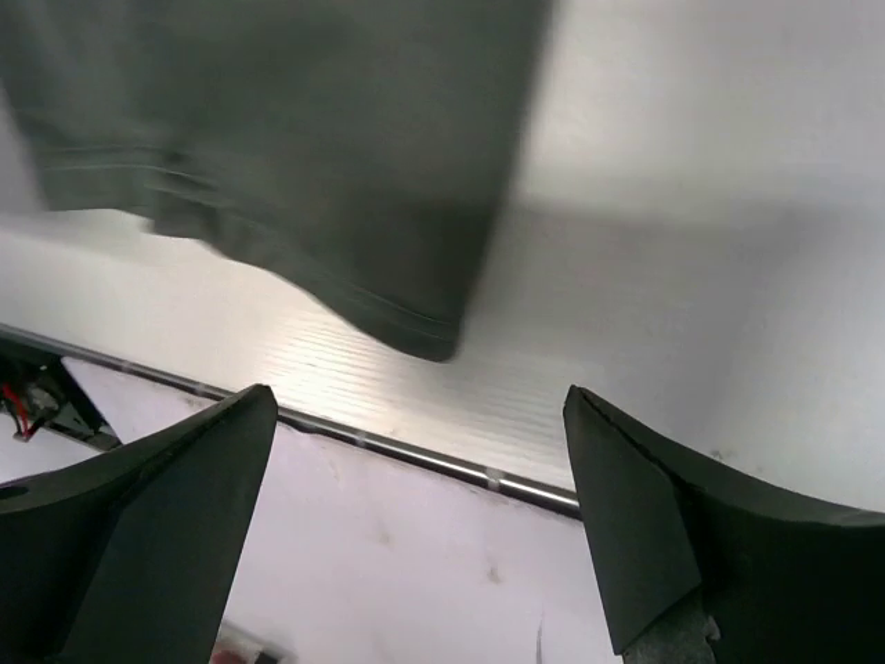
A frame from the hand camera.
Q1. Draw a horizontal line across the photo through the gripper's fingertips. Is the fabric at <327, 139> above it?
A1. Yes

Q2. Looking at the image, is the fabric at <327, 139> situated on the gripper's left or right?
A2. Left

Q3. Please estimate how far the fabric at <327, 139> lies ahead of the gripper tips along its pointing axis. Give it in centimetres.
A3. Around 5.9 cm

